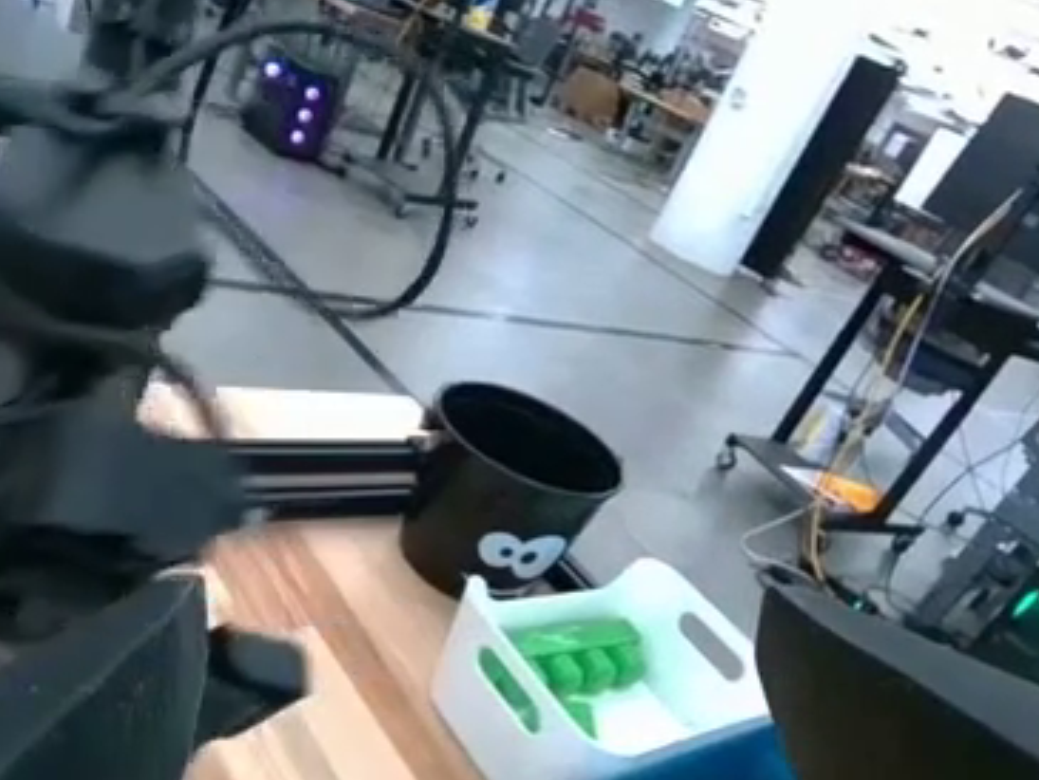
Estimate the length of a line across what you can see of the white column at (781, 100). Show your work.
Actual size ≈ 57.7 cm
Edge pixels: (731, 74), (819, 121)
Apparent size = sqrt((819 - 731)^2 + (121 - 74)^2) = 100 px
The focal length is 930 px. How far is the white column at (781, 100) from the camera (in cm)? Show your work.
Depth = focal length * actual size / apparent size = 930 * 57.7 / 100 = 536.6 cm
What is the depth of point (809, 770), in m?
0.10
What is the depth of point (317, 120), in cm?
512.9
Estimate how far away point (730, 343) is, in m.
5.29
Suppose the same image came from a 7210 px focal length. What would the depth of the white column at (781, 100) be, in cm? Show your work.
Depth = focal length * actual size / apparent size = 7210 * 57.7 / 100 = 4160.2 cm
